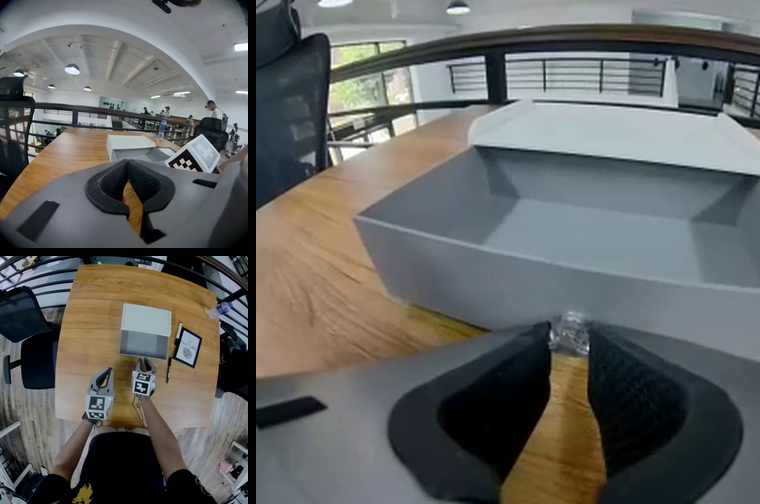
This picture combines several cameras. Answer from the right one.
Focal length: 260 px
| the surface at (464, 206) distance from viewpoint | 22.3 centimeters |
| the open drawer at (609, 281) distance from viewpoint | 10.3 centimeters |
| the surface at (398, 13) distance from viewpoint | 342.4 centimeters |
